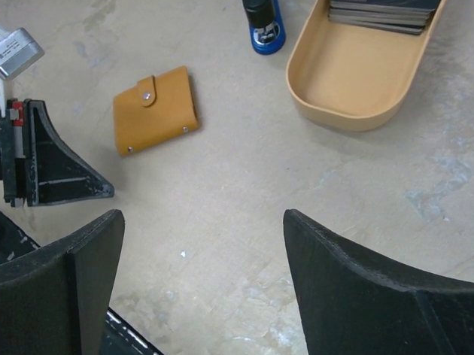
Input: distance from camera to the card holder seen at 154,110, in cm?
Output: 37.4
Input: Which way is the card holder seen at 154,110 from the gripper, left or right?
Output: left
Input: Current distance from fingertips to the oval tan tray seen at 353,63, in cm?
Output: 25.4
